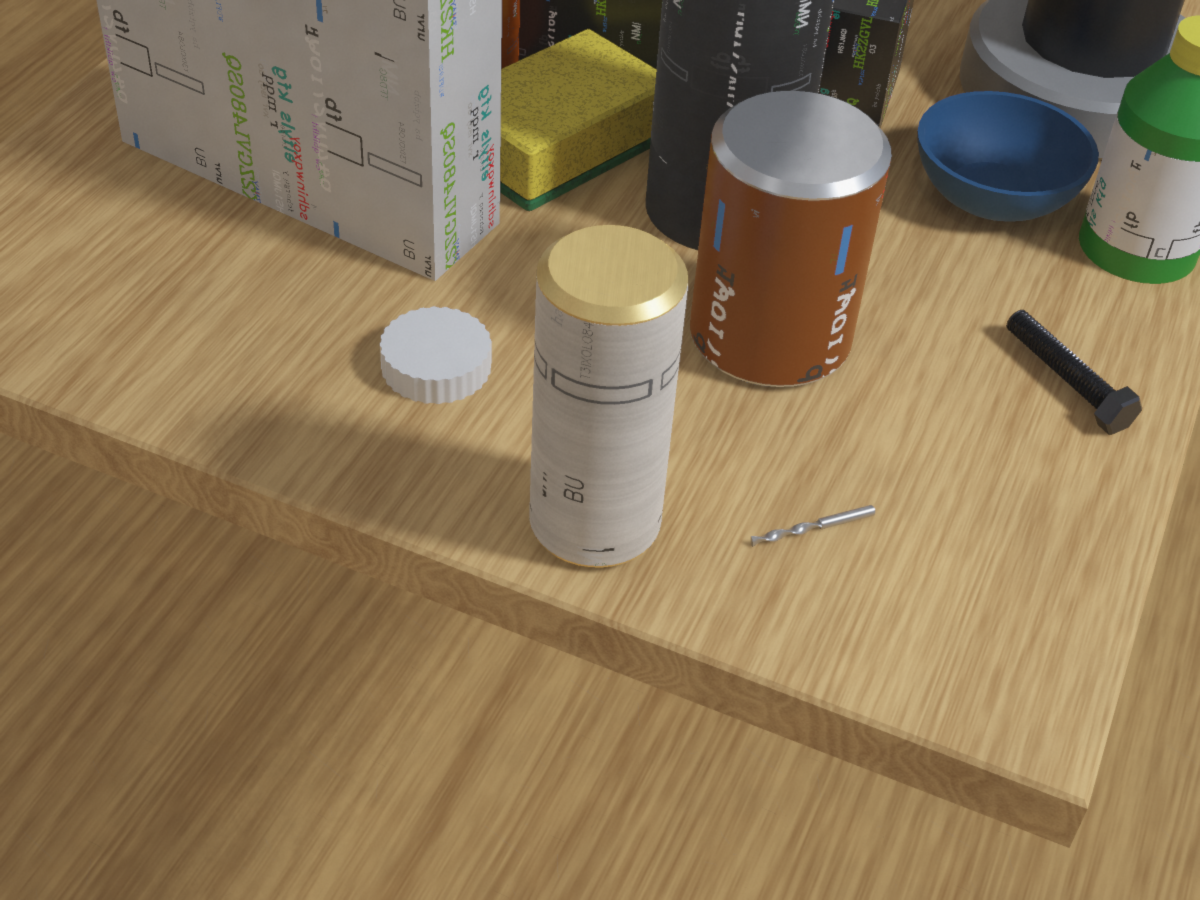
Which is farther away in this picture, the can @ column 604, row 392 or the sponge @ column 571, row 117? The sponge.
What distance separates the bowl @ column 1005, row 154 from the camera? 0.861 m.
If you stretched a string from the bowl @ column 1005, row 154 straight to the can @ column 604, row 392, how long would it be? 0.368 m.
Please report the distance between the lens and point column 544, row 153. 0.800 m.
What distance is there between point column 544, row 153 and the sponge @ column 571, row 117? 0.028 m.
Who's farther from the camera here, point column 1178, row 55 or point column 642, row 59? Point column 642, row 59.
